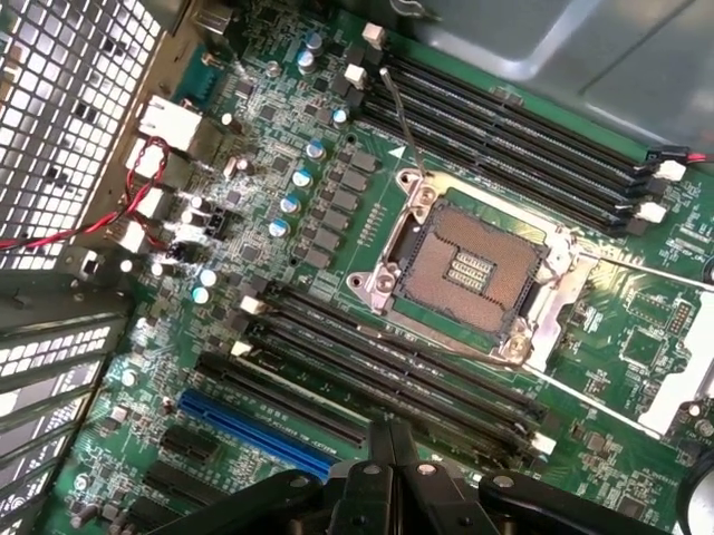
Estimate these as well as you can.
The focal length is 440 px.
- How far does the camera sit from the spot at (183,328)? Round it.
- Looks like 9 inches.
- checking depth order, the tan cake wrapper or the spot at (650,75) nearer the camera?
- I can't tell, because I don't see any tan cake wrapper.
